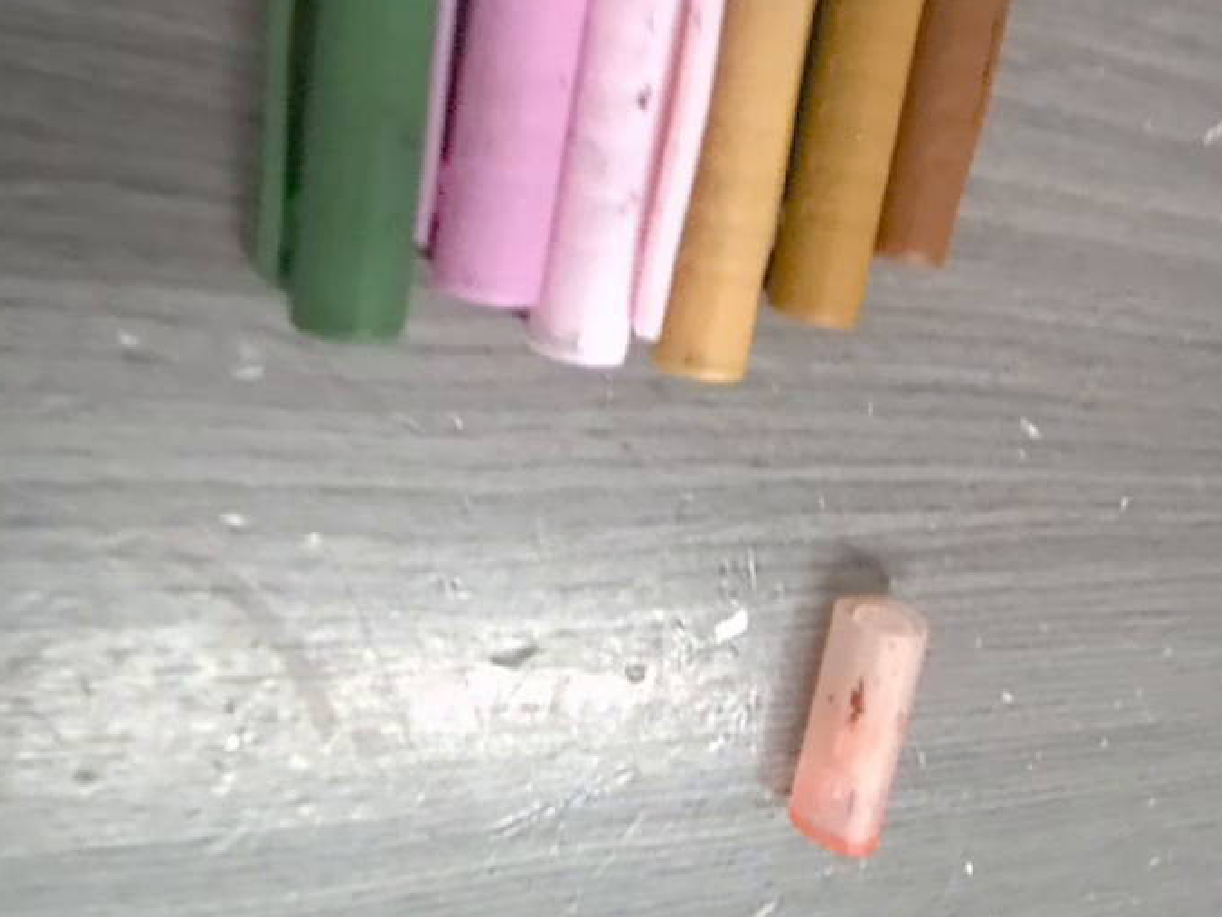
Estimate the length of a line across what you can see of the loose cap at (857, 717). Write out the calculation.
Physical size ≈ 3.8 cm
Edges: (826, 849), (887, 597)
Apparent size = √((887 - 826)² + (849 - 597)²) = 259 px
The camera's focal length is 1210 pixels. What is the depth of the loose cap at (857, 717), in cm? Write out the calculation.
Distance from the camera = focal length × physical size / apparent size = 1210 × 3.8 / 259 = 17.8 cm
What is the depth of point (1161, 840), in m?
0.25
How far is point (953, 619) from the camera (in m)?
0.21
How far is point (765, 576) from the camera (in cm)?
18.7
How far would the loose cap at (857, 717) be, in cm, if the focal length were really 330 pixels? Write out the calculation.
Distance from the camera = focal length × physical size / apparent size = 330 × 3.8 / 259 = 4.8 cm
